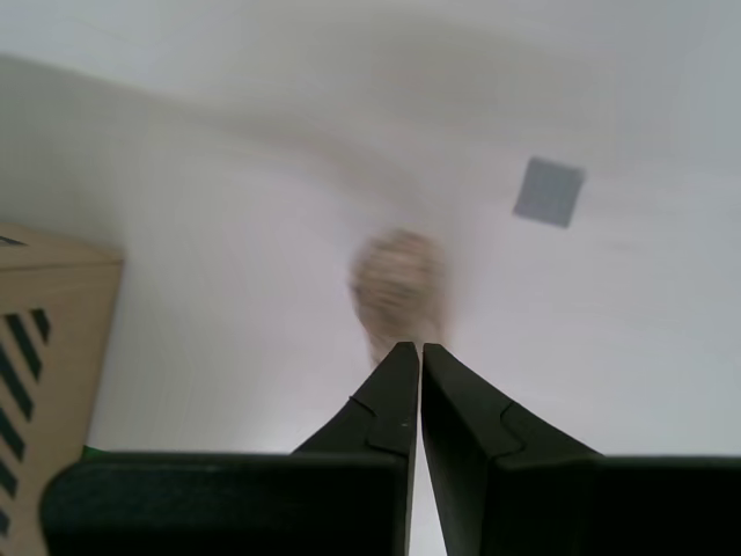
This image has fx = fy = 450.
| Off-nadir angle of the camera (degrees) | 6 |
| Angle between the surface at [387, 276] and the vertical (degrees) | 89 |
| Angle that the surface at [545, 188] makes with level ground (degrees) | 0 |
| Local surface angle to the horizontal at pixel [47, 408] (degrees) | 89 |
